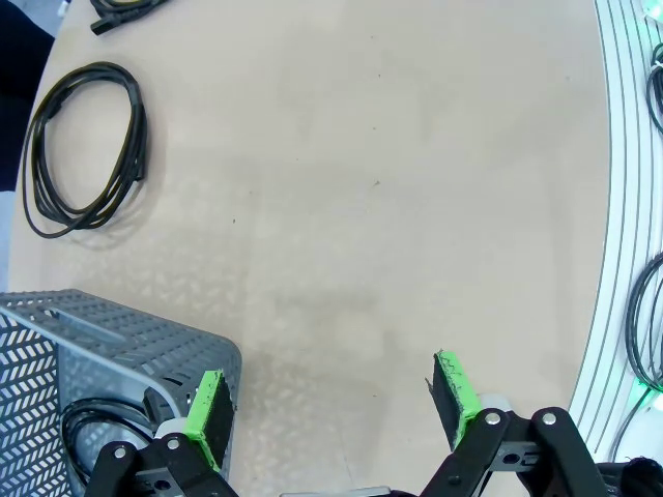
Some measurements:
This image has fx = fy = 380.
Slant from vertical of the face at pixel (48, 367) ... 2 degrees
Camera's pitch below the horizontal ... 86 degrees
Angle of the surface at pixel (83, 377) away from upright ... 90 degrees
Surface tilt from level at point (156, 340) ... 86 degrees
